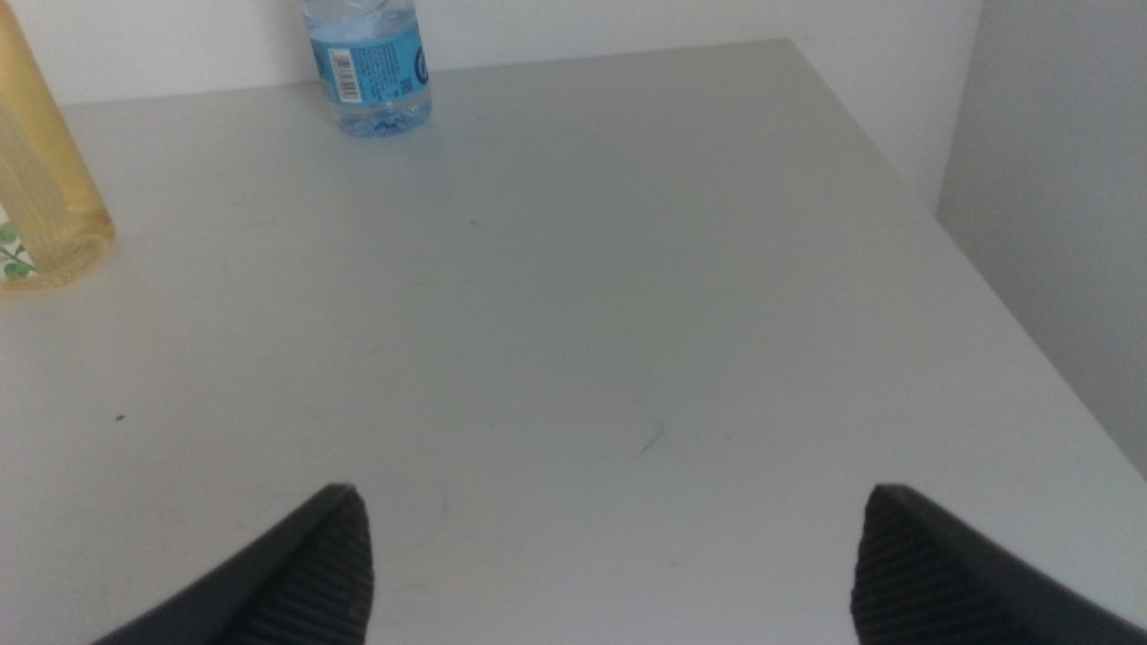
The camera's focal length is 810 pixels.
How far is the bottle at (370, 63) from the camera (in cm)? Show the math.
Real span ≈ 6.5 cm
Edges: (319, 73), (422, 53)
Span in the image = √((422 - 319)² + (73 - 53)²) = 105 px
Distance from the camera = focal length · real span / span in the image = 810 · 6.5 / 105 = 50.1 cm
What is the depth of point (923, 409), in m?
0.301
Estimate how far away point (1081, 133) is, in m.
0.531
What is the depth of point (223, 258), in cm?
41.8
